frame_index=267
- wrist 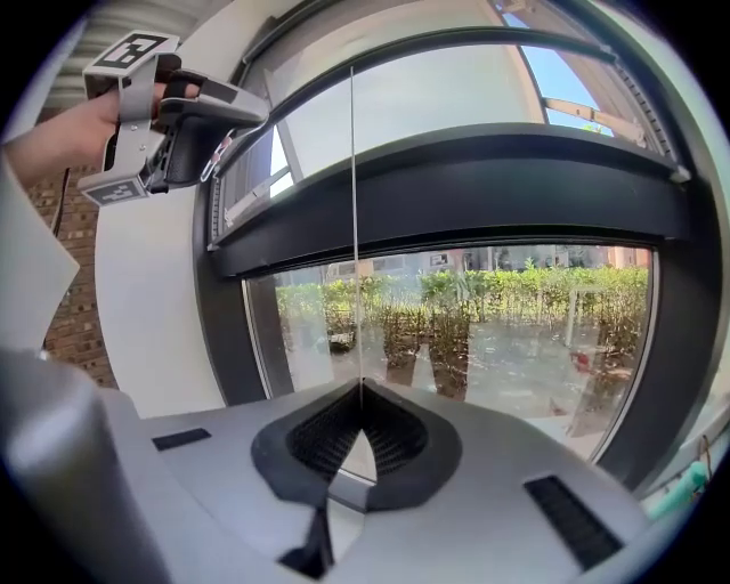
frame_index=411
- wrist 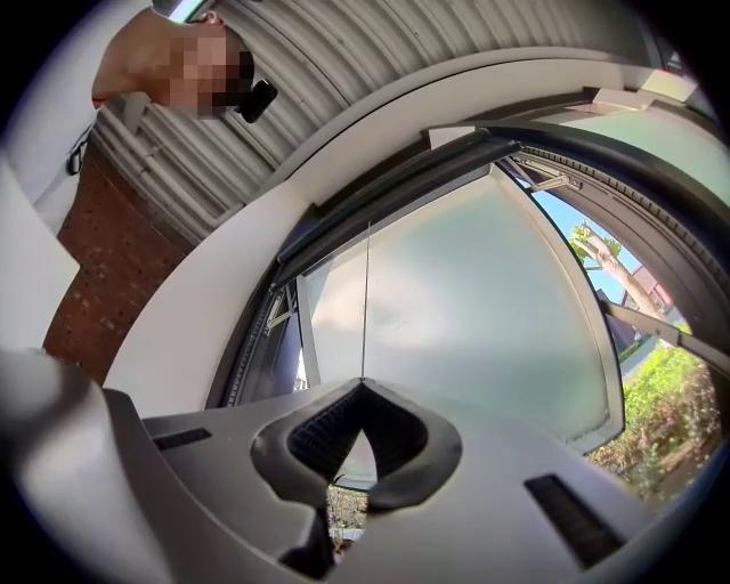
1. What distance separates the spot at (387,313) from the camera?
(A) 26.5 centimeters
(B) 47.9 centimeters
(B) 47.9 centimeters
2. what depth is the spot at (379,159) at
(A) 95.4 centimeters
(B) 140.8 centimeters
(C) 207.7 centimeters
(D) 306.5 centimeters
(A) 95.4 centimeters
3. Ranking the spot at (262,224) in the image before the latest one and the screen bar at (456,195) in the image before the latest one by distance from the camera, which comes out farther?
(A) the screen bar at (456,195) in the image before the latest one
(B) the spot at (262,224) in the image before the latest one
(B) the spot at (262,224) in the image before the latest one
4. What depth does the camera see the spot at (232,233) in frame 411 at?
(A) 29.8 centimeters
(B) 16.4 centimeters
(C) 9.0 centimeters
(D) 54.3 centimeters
(D) 54.3 centimeters
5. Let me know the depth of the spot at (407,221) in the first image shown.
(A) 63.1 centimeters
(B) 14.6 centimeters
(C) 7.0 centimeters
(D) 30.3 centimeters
(B) 14.6 centimeters
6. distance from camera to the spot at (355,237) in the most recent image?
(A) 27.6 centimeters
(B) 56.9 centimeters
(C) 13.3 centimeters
(B) 56.9 centimeters
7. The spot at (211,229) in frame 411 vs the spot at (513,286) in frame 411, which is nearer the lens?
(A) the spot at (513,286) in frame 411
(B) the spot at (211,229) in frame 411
(A) the spot at (513,286) in frame 411
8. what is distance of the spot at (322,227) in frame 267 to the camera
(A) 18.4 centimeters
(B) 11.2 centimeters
(A) 18.4 centimeters
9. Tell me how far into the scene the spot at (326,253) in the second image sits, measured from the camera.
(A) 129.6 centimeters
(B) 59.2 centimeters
(B) 59.2 centimeters
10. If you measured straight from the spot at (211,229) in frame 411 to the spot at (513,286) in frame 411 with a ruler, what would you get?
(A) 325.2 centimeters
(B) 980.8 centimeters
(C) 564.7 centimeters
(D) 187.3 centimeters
(D) 187.3 centimeters
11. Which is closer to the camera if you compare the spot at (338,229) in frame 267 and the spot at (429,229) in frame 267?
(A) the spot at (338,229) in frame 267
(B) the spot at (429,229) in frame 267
(B) the spot at (429,229) in frame 267
